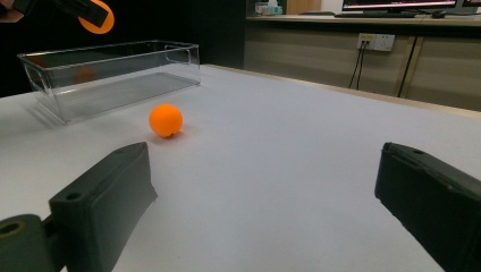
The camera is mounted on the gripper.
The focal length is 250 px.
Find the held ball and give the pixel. (108, 23)
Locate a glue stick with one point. The camera can't see the glue stick from here.
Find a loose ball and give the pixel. (166, 120)
